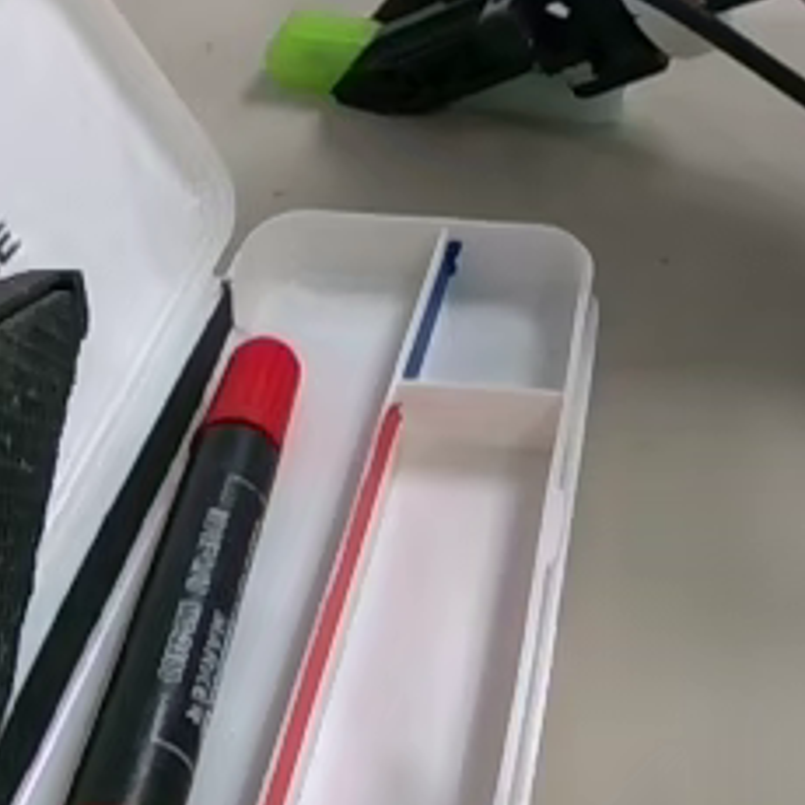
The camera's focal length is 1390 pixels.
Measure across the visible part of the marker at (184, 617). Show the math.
Real span ≈ 1.6 cm
Opposite edges: (142, 605), (233, 632)
Span in pixels = √((233 − 142)² + (632 − 605)²) = 95 px
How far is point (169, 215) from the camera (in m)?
0.31
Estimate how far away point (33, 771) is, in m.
0.23
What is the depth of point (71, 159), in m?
0.28
